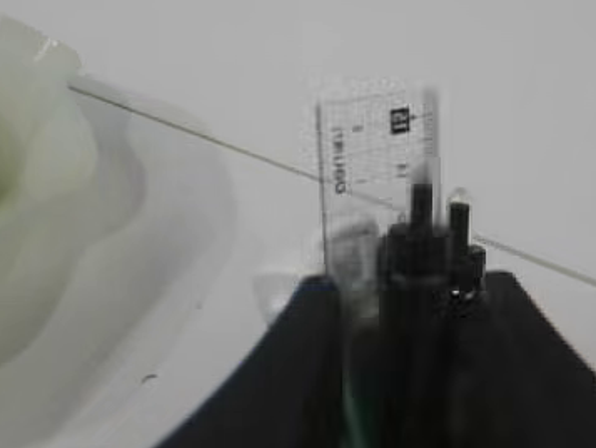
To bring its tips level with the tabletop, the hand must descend 13.9 centimetres.
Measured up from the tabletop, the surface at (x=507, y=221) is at 0.0 centimetres.
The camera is 23.6 centimetres above the tabletop.
